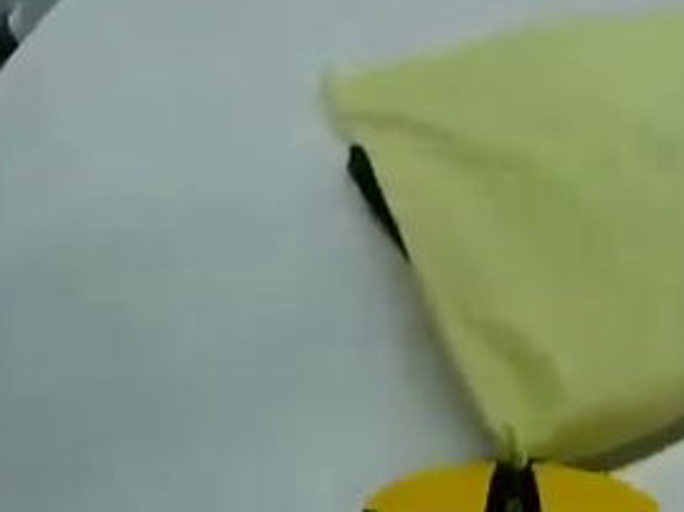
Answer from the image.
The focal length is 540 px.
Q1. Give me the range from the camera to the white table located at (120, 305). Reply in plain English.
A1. It's about 19.8 cm away.

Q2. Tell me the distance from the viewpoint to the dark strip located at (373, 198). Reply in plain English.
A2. Depth: 20.2 cm.

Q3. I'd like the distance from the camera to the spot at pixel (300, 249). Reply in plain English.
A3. The camera is 19.6 cm from the spot at pixel (300, 249).

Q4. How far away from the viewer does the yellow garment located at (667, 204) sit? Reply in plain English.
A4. 16.1 cm from the camera.

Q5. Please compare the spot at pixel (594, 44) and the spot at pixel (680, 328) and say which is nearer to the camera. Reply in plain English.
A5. The spot at pixel (680, 328), I think.

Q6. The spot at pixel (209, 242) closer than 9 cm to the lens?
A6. no

